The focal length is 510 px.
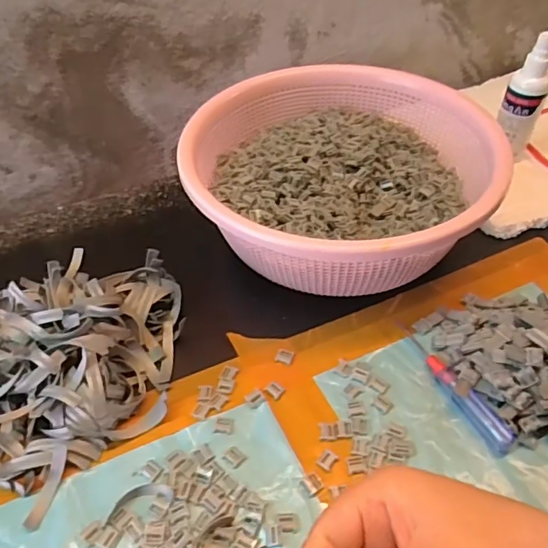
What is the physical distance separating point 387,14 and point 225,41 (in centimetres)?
18.7

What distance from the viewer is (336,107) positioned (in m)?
0.545

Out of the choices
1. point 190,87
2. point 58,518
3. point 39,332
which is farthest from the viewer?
point 190,87

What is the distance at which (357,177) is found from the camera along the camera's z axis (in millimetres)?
487

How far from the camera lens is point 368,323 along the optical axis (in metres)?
0.432

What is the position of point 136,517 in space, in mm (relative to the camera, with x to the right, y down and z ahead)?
(-87, 154, 324)

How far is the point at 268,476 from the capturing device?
343 mm

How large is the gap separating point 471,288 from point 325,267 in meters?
0.146

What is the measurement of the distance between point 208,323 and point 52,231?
0.683 feet

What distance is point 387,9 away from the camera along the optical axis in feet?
1.813

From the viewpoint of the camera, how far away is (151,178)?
0.578 m

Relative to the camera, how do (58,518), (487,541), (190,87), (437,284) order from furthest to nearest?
(190,87) > (437,284) > (58,518) > (487,541)

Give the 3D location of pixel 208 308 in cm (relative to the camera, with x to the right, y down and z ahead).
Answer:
(-5.6, 3.0, 43.9)

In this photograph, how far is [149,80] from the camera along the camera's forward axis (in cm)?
49.7

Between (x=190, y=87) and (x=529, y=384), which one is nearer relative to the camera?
(x=529, y=384)

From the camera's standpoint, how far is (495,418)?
1.165 ft

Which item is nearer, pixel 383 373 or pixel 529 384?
pixel 529 384

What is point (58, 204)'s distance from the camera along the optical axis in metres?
0.544

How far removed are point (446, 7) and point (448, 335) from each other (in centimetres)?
39.1

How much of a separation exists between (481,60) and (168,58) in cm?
40.0

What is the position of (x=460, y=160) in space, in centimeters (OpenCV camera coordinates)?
(17.9, -10.9, 49.0)

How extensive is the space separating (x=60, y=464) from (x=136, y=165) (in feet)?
1.075

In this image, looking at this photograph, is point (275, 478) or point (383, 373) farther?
point (383, 373)
